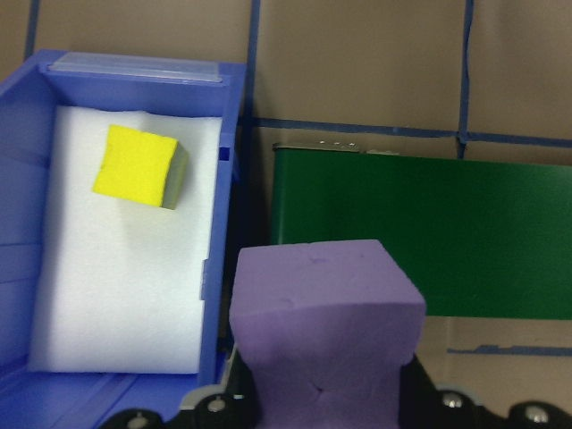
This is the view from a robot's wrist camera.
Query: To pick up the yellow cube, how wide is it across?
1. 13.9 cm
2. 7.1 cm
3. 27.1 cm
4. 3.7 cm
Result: 2.
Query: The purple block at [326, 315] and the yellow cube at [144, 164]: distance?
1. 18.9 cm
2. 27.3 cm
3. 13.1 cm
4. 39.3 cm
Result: 2.
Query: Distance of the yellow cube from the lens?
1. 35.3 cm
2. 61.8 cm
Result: 1.
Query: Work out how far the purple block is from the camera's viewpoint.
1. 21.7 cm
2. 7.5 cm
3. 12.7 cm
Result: 3.
